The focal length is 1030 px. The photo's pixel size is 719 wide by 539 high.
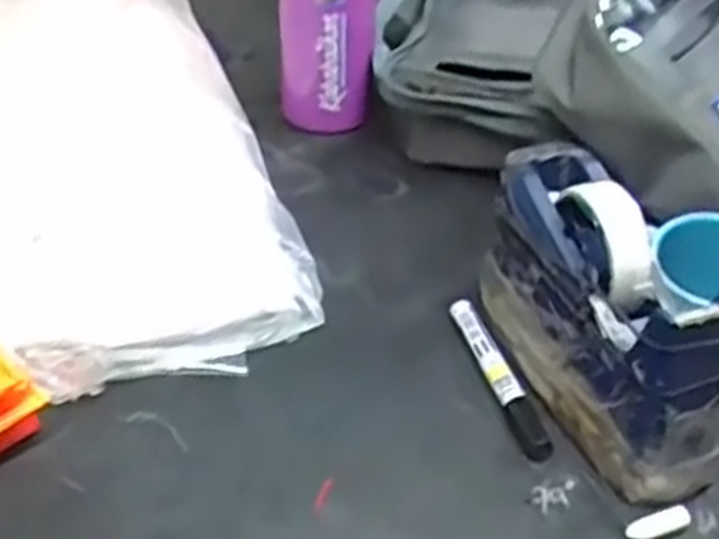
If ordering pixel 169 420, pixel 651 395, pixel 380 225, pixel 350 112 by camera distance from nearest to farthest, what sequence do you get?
pixel 651 395, pixel 169 420, pixel 380 225, pixel 350 112

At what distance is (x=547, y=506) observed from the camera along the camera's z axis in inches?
22.51

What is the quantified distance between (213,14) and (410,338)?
21.20 inches

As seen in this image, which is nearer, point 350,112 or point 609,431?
point 609,431

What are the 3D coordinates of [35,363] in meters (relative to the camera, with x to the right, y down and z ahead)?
(-0.191, 0.056, 0.616)

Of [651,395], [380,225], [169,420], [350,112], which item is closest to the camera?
[651,395]

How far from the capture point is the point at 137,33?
0.930m

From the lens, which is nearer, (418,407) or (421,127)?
(418,407)

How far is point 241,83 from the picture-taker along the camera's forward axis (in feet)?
3.104

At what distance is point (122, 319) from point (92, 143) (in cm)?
21.6

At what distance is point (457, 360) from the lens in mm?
658

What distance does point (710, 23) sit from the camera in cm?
73.5

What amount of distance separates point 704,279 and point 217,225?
346mm

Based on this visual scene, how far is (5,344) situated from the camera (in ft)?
2.111

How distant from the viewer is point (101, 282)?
2.296 ft

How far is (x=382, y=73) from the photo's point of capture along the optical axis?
803mm

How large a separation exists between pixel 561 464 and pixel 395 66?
354mm

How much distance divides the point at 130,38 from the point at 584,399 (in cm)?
55.1

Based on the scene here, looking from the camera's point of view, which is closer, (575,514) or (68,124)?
(575,514)

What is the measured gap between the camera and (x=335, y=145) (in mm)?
848

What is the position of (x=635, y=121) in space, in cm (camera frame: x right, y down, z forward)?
(17.7, -9.6, 65.7)

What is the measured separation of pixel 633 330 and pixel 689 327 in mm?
29

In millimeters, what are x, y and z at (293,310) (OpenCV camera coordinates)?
(-44, 27, 679)
